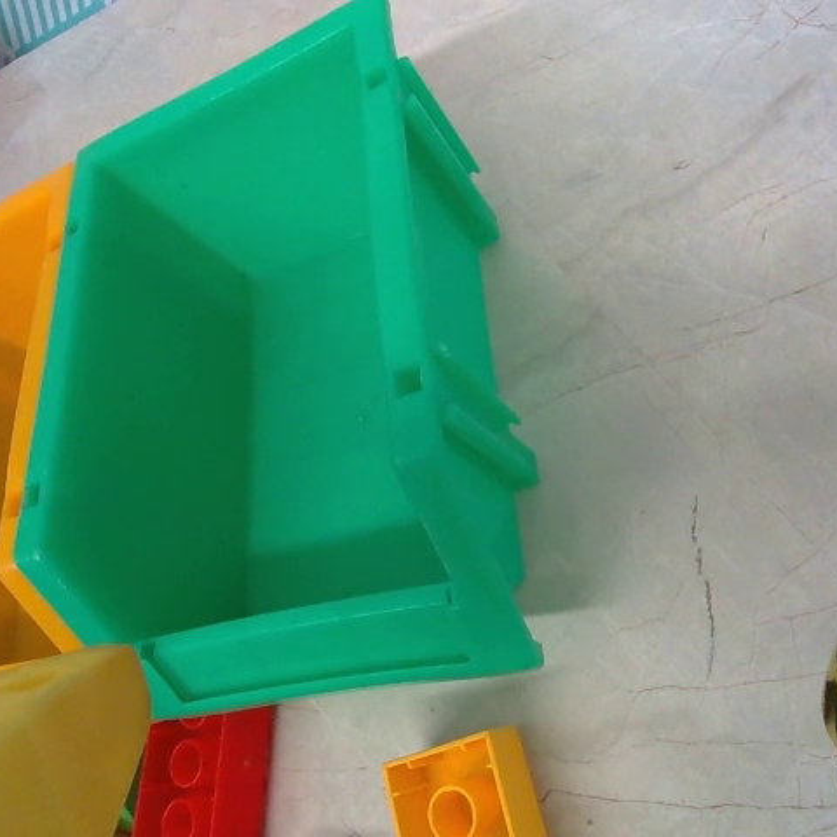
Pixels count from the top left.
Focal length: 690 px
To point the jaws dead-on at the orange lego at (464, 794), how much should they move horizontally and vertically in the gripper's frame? left by 0.4 centimetres, down by 8.2 centimetres
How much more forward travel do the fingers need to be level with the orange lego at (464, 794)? roughly 4.1 centimetres
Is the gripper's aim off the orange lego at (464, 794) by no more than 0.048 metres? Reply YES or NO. NO
